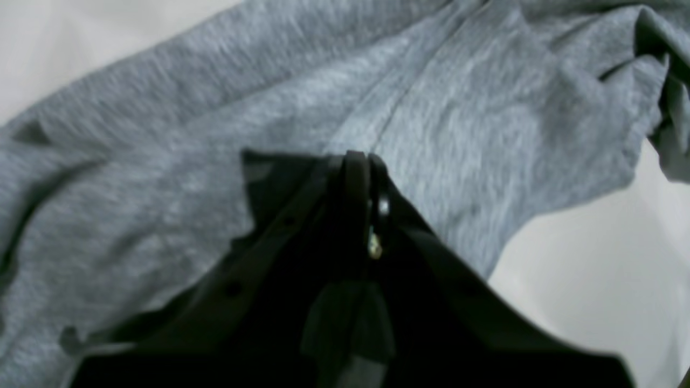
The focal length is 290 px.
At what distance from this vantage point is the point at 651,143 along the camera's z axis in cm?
17.8

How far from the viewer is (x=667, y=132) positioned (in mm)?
174

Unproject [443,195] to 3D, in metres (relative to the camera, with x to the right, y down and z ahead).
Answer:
(0.046, -0.001, 0.144)

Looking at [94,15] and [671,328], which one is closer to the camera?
[94,15]

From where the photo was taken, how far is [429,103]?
141mm

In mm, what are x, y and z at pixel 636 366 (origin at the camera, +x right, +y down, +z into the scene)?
(175, 104, 175)

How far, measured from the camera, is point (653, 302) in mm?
177

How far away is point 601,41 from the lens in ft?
0.510

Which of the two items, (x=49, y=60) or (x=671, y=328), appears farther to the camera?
(x=671, y=328)

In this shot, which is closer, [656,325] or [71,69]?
[71,69]

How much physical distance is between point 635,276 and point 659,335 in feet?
0.145

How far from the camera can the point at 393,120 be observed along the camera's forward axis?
13.7 cm

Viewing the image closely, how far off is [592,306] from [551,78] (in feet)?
0.432

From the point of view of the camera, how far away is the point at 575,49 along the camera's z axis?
15.3cm

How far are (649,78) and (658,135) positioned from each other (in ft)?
0.136

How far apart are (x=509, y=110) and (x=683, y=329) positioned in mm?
191

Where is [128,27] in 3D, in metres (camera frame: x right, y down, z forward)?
(-0.089, -0.068, 0.115)

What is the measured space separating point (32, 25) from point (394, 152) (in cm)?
15.0

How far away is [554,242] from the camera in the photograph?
0.164 m

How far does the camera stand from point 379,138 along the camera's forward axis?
136 millimetres

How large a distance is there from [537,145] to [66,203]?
212 mm
